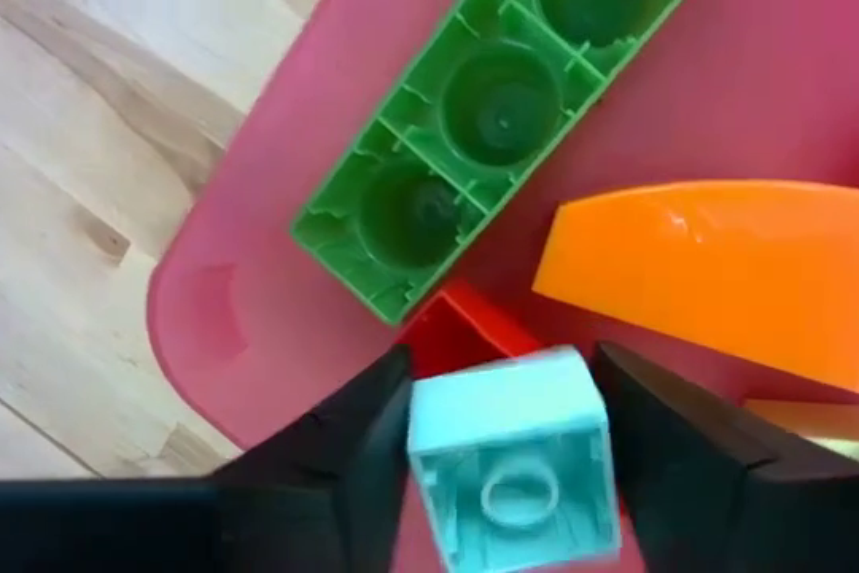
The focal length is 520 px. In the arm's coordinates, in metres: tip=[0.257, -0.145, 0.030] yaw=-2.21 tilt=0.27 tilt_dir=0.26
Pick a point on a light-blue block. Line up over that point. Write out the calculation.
Light-blue block: pixel (508, 435)
Where the gripper would land: (515, 372)
Gap right in the image ≈ 0.002 m
Gap up in the image ≈ 0.000 m
Image right, in the arm's axes = (cos(yaw), sin(yaw)) = (cos(-2.21), sin(-2.21)) = (-0.597, -0.803)
Image up, in the arm's axes = (-sin(yaw), cos(yaw)) = (0.803, -0.597)
Move = gap right × image right + gap up × image up = 0.002 × (-0.597, -0.803) + 0.000 × (0.803, -0.597) = (-0.001, -0.002) m
Target = tip + move = (0.257, -0.145) + (-0.001, -0.002) = (0.256, -0.147) m
Length of the move = √((-0.001)² + (-0.002)²) = 0.002 m
Lined up before moving (within 0.02 m)? 0.002 < 0.02, so yes
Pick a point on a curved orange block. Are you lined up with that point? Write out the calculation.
Curved orange block: pixel (805, 276)
Where the gripper would land: (515, 372)
Gap right in the image ≈ 0.055 m
Gap up in the image ≈ 0.022 m
Image right, in the arm's axes = (cos(yaw), sin(yaw)) = (cos(-2.21), sin(-2.21)) = (-0.597, -0.803)
Image up, in the arm's axes = (-sin(yaw), cos(yaw)) = (0.803, -0.597)
Move = gap right × image right + gap up × image up = 0.055 × (-0.597, -0.803) + 0.022 × (0.803, -0.597) = (-0.015, -0.057) m
Target = tip + move = (0.257, -0.145) + (-0.015, -0.057) = (0.242, -0.202) m
Length of the move = √((-0.015)² + (-0.057)²) = 0.059 m
Lined up (within 0.02 m)? 0.059 ≥ 0.02, so no
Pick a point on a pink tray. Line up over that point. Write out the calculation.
Pink tray: pixel (773, 88)
Where the gripper would land: (515, 372)
Gap right in the image ≈ 0.056 m
Gap up in the image ≈ 0.062 m
Image right, in the arm's axes = (cos(yaw), sin(yaw)) = (cos(-2.21), sin(-2.21)) = (-0.597, -0.803)
Image up, in the arm's axes = (-sin(yaw), cos(yaw)) = (0.803, -0.597)
Move = gap right × image right + gap up × image up = 0.056 × (-0.597, -0.803) + 0.062 × (0.803, -0.597) = (0.016, -0.082) m
Target = tip + move = (0.257, -0.145) + (0.016, -0.082) = (0.273, -0.227) m
Length of the move = √(0.016² + (-0.082)²) = 0.084 m
Lined up before moving (within 0.02 m)? 0.084 ≥ 0.02, so no
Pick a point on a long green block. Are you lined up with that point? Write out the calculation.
Long green block: pixel (412, 159)
Where the gripper would land: (515, 372)
Gap right in the image ≈ -0.026 m
Gap up in the image ≈ 0.045 m
Image right, in the arm's axes = (cos(yaw), sin(yaw)) = (cos(-2.21), sin(-2.21)) = (-0.597, -0.803)
Image up, in the arm's axes = (-sin(yaw), cos(yaw)) = (0.803, -0.597)
Move = gap right × image right + gap up × image up = -0.026 × (-0.597, -0.803) + 0.045 × (0.803, -0.597) = (0.052, -0.006) m
Target = tip + move = (0.257, -0.145) + (0.052, -0.006) = (0.309, -0.151) m
Length of the move = √(0.052² + (-0.006)²) = 0.052 m
Lined up (within 0.02 m)? 0.052 ≥ 0.02, so no
